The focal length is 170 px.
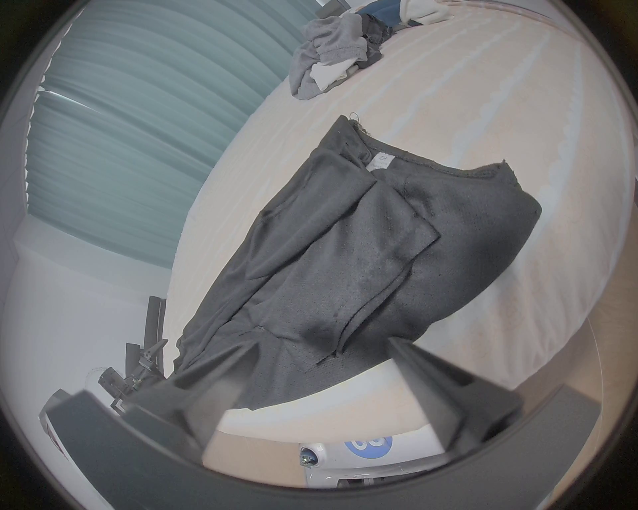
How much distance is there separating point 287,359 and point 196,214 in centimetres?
99.5

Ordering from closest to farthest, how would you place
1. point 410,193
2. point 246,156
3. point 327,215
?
1. point 410,193
2. point 327,215
3. point 246,156

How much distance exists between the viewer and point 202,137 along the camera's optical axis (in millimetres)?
1093

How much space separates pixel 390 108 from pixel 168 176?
74.22 inches

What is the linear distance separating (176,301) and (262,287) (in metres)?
0.671

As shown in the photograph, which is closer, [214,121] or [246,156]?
[246,156]

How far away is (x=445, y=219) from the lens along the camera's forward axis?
8.5 cm

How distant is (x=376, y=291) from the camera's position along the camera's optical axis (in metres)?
0.101

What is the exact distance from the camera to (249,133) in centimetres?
60.6

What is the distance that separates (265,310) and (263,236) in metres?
0.087

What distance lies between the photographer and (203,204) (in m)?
0.732

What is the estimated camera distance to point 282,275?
168mm

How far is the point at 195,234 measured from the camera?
1.990ft

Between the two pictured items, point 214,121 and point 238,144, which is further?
point 214,121

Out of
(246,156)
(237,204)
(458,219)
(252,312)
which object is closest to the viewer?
(458,219)

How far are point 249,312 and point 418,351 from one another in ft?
0.558

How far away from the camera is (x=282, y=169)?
26.0 centimetres

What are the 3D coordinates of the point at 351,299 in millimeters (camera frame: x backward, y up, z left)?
(-109, -29, -21)

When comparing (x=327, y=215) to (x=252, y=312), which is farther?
(x=252, y=312)

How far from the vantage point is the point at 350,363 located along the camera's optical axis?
0.326 ft

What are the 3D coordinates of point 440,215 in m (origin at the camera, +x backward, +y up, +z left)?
(-0.088, 0.024, -0.072)

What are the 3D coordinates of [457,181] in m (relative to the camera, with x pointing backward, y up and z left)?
(-0.085, 0.046, -0.087)

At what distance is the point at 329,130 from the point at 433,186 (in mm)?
147
